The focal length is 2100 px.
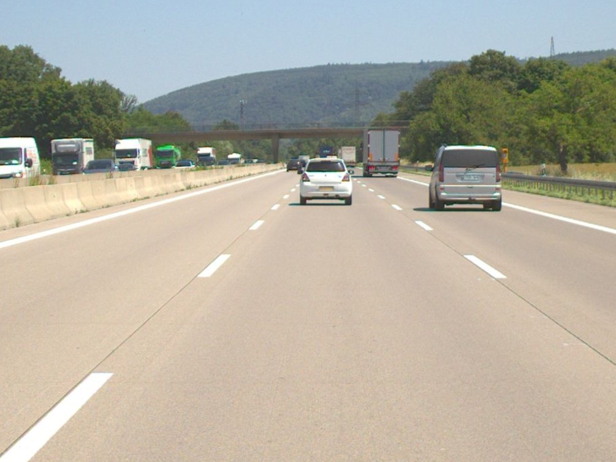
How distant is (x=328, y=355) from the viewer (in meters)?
16.1

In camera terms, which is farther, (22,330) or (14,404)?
(22,330)

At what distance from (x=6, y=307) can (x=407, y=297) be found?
4331 mm

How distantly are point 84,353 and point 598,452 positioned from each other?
20.1 ft

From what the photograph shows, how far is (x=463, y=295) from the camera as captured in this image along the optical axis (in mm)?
22906

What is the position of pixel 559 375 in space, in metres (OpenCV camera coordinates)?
(1.75, 1.00, 14.60)

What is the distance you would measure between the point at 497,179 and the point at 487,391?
45.3 m

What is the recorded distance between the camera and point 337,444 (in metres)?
11.1

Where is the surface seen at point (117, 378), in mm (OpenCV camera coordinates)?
(-1298, 1003, 14422)

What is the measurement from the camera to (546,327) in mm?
18649

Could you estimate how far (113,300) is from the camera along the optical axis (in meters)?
22.1

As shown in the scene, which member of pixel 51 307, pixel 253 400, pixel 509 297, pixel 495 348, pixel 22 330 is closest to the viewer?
pixel 253 400

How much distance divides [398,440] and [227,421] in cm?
137

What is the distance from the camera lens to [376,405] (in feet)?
42.6

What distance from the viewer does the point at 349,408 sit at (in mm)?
12706

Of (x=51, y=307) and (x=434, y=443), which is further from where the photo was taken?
(x=51, y=307)

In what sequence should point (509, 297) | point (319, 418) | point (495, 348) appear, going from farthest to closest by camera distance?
point (509, 297)
point (495, 348)
point (319, 418)

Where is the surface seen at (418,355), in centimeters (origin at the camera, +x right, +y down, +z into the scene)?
(85, 95, 1612)

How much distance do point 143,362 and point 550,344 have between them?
3552 mm

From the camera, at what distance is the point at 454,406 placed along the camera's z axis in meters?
12.8

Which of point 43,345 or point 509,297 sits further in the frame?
point 509,297

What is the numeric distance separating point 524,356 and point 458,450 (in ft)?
17.2

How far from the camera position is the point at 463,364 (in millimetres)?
15398
